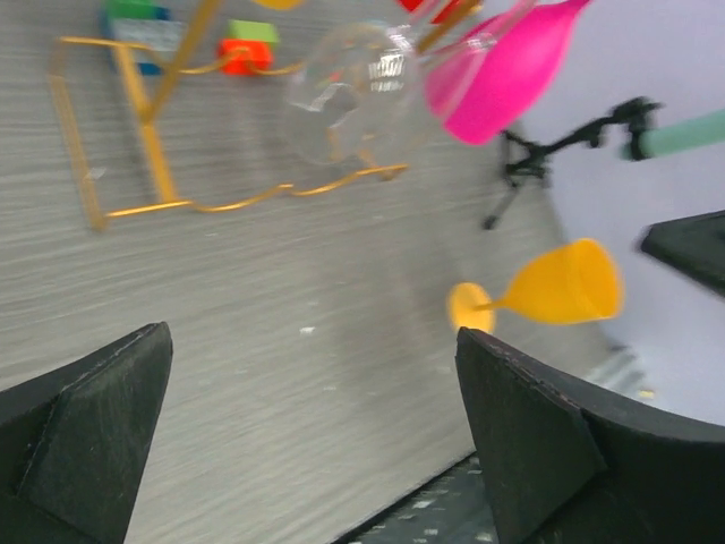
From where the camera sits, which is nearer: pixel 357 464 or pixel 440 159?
pixel 357 464

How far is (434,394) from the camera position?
0.56 m

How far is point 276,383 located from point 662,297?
62.9 cm

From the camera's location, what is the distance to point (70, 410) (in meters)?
0.08

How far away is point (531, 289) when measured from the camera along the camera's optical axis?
532 mm

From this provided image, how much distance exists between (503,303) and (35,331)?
0.47 metres

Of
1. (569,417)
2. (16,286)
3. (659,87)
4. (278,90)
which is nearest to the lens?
(569,417)

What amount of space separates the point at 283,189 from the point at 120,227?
0.572 feet

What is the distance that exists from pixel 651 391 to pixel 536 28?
69.0cm

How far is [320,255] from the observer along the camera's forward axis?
0.52 metres

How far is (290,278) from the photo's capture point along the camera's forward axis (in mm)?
494

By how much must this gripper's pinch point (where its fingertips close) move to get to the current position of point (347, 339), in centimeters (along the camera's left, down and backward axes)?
(0.1, 5.2, -36.6)

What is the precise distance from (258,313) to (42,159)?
0.749 feet

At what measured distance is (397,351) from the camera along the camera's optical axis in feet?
1.80

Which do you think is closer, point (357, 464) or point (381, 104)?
point (381, 104)

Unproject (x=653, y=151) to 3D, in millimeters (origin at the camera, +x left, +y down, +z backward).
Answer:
(-326, -136, -578)

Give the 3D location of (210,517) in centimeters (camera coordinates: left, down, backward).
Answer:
(12.5, 20.1, -38.8)

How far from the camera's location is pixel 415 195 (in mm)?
635

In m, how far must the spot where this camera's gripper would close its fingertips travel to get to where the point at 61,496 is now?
0.08

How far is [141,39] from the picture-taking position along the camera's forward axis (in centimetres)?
42.2

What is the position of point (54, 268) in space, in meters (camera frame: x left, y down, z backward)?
(0.246, -0.003, -0.368)

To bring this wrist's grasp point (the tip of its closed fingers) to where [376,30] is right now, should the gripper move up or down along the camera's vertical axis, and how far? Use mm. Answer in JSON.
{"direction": "up", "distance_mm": 158}

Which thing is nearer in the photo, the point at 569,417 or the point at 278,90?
the point at 569,417

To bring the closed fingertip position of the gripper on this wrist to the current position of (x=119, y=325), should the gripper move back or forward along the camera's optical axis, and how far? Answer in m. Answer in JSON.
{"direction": "forward", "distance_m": 0.237}

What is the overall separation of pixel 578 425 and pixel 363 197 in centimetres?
51.5

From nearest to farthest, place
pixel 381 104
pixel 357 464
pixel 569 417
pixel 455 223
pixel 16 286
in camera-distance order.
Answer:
pixel 569 417 → pixel 381 104 → pixel 16 286 → pixel 357 464 → pixel 455 223

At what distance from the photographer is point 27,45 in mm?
400
